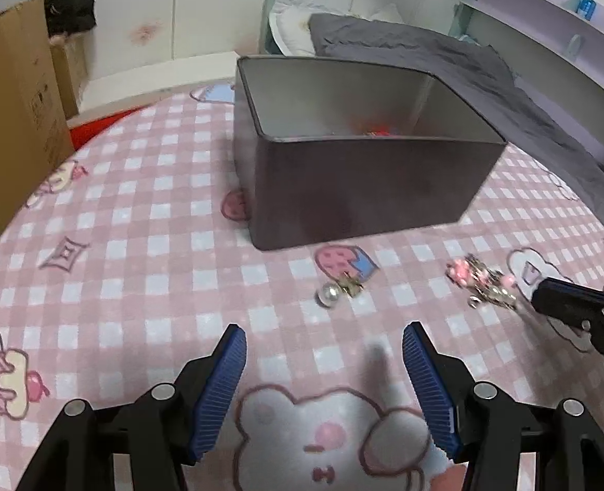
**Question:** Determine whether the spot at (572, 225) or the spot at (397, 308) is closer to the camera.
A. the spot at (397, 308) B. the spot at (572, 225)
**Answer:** A. the spot at (397, 308)

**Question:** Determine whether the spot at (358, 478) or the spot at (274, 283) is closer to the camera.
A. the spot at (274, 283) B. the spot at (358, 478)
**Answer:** B. the spot at (358, 478)

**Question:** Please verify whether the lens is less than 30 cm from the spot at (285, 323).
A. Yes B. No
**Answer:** A. Yes

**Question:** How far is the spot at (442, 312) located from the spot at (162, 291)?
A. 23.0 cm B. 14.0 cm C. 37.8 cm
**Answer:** B. 14.0 cm

